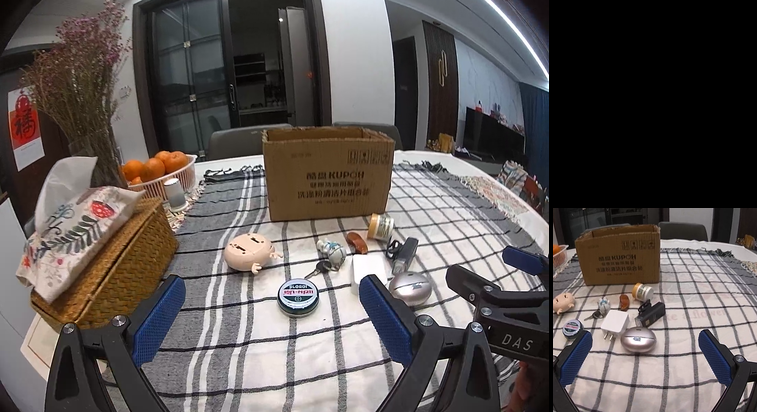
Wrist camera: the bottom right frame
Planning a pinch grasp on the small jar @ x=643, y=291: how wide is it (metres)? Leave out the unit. 0.052
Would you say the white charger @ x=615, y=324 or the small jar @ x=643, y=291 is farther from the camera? small jar
